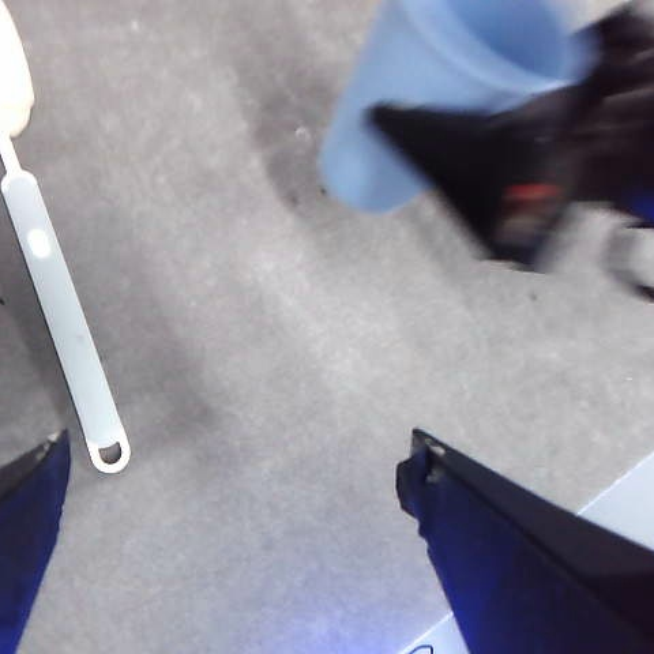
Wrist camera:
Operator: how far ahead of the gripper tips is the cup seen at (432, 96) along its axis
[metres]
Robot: 0.166
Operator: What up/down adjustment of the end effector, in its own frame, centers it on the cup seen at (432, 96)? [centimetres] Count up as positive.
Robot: 7.2
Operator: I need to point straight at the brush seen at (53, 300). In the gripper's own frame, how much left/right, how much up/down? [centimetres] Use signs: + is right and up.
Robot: -9.8, -3.0
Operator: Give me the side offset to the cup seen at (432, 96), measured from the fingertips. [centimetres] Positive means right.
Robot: 8.2
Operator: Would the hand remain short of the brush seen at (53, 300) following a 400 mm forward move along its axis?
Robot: No
